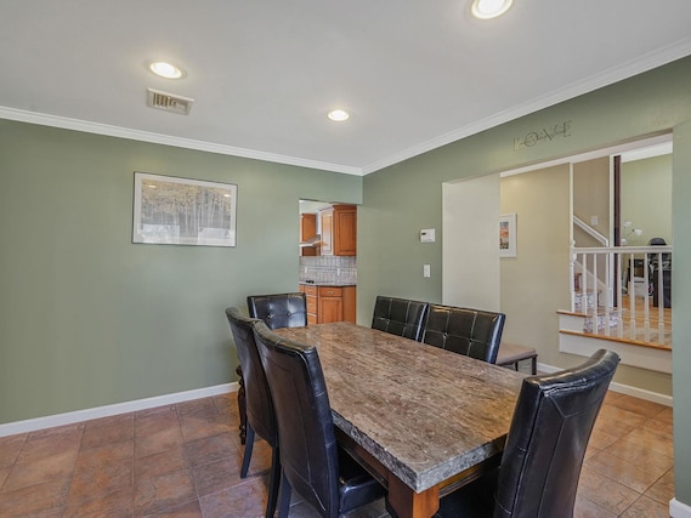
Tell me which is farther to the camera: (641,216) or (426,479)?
(641,216)

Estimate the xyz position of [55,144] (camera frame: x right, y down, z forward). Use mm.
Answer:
(-2210, -868, 2550)

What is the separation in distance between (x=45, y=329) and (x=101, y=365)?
1.57 ft

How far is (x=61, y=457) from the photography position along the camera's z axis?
2.15m

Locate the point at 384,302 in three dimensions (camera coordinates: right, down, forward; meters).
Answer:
(0.31, 0.35, 2.70)

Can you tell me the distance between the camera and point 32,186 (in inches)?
97.7

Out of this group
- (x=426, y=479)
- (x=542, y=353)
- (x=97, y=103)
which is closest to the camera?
(x=426, y=479)

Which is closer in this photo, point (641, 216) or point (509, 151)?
point (509, 151)

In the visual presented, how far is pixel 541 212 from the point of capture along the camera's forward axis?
12.9 ft

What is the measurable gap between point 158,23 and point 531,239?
4043 mm

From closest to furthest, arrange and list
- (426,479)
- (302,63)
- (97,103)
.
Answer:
(426,479) → (302,63) → (97,103)

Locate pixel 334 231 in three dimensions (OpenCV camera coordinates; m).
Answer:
(-0.17, -0.42, 5.10)

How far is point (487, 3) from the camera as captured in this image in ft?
4.52

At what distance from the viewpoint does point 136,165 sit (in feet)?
9.29

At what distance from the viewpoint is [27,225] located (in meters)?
2.47

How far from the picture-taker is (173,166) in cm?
298

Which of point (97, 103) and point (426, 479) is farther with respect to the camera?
point (97, 103)

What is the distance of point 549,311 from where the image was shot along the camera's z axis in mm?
3784

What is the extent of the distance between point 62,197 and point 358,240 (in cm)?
285

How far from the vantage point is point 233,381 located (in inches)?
129

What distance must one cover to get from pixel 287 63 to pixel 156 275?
82.9 inches

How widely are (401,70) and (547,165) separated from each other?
273cm

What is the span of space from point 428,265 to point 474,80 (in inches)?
64.5
